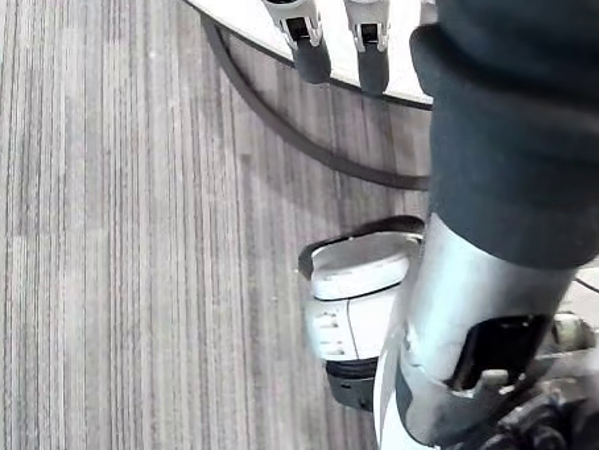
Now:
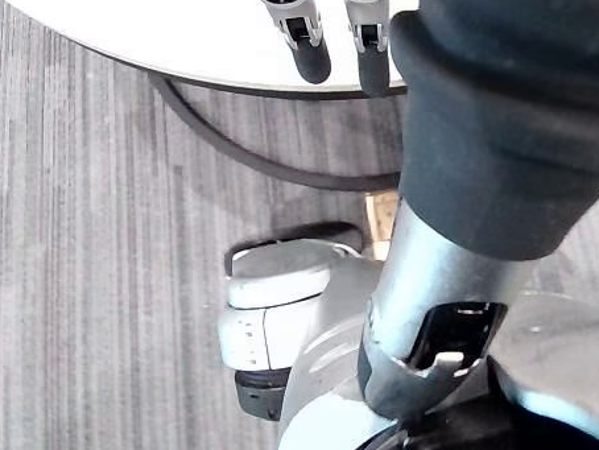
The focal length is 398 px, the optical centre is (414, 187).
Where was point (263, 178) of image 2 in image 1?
[330, 173]
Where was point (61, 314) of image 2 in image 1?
[124, 301]
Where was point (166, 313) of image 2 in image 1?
[235, 304]
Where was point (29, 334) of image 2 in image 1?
[90, 320]
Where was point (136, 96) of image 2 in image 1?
[202, 81]
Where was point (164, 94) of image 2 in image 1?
[232, 79]
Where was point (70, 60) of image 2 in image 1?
[131, 36]
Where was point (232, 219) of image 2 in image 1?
[301, 212]
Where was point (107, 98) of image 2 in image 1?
[171, 80]
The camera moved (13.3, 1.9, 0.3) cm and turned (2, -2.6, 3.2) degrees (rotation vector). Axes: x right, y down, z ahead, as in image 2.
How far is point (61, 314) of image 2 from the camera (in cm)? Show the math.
In image 1: (124, 301)
Lens distortion: small
Without the rotation = (124, 301) rotated by (-2, 2.6, -3.2) degrees = (155, 328)
Disparity in x = 155 − 61 = 94 px
Pixels from centre = 155 − 414 = -259 px
Depth = (focal length × move right − pixels from centre × move ahead) ÷ disparity = (398 × 13.3 − (-259) × 0.3) ÷ 94 = (5293.4 − (-77.7)) ÷ 94 = 5371.1 ÷ 94 = 57.1 cm
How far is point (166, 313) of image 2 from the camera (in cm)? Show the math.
In image 1: (235, 304)
Lens distortion: small
Without the rotation = (235, 304) rotated by (-2, 2.6, -3.2) degrees = (261, 326)
Disparity in x = 261 − 166 = 95 px
Pixels from centre = 261 − 414 = -153 px
Depth = (focal length × move right − pixels from centre × move ahead) ÷ disparity = (398 × 13.3 − (-153) × 0.3) ÷ 95 = (5293.4 − (-45.9)) ÷ 95 = 5339.3 ÷ 95 = 56.2 cm
